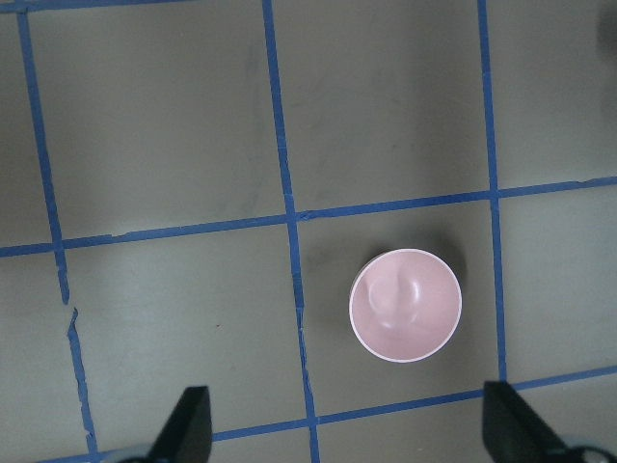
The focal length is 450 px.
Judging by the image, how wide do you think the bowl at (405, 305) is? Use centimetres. 11.7 centimetres
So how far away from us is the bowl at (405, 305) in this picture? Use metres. 0.511 metres
